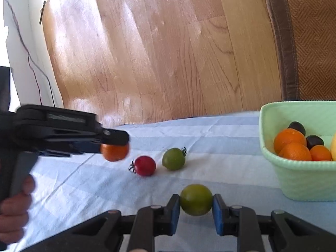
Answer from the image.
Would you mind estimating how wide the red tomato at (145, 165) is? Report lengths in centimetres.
2.9 cm
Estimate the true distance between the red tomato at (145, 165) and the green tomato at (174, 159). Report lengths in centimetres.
3.8 cm
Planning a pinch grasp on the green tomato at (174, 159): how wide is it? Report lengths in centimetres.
3.1 cm
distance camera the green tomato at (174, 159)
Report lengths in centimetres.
24.5 cm
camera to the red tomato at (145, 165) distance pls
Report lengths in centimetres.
24.2 cm
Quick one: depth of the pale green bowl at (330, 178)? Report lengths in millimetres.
124 mm
